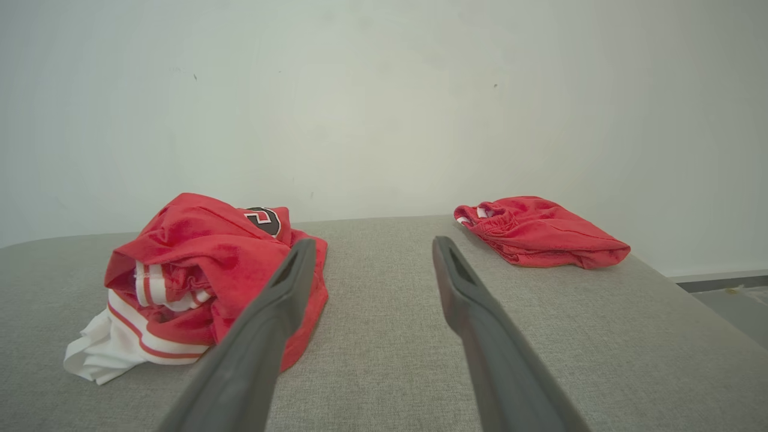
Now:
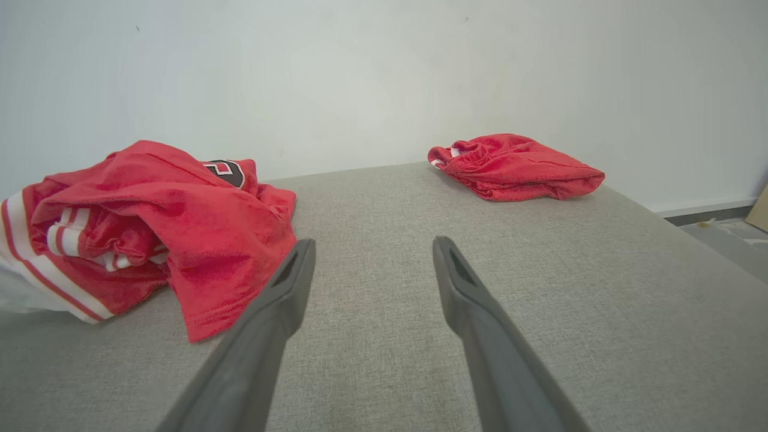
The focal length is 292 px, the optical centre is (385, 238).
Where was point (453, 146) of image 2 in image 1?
[480, 206]
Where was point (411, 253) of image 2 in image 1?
[438, 316]
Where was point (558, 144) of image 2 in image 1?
[581, 204]
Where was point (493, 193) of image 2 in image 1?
[519, 258]
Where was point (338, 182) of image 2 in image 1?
[367, 232]
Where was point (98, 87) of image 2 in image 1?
[154, 126]
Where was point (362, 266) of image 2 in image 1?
[391, 325]
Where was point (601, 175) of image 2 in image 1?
[627, 248]
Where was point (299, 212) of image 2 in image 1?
[330, 262]
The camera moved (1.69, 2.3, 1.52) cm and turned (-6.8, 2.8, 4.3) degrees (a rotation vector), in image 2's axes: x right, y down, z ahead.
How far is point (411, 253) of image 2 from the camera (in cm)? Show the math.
In image 1: (438, 316)
Lens distortion: small
Without the rotation = (438, 316) rotated by (6.8, -2.8, -4.3) degrees = (427, 276)
Disparity in y = 276 - 253 = 23 px
Pixels from centre = 276 - 238 = 38 px
Depth = (focal length * move down - pixels from centre * move ahead) / disparity = (292 * 2.3 - 38 * 1.52) / 23 = (671.6 - 57.76) / 23 = 613.84 / 23 = 26.7 cm
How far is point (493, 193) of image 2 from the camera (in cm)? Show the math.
In image 1: (519, 258)
Lens distortion: small
Without the rotation = (519, 258) rotated by (6.8, -2.8, -4.3) degrees = (502, 214)
Disparity in y = 214 - 193 = 21 px
Pixels from centre = 214 - 238 = -24 px
Depth = (focal length * move down - pixels from centre * move ahead) / disparity = (292 * 2.3 - (-24) * 1.52) / 21 = (671.6 - (-36.48)) / 21 = 708.08 / 21 = 33.7 cm
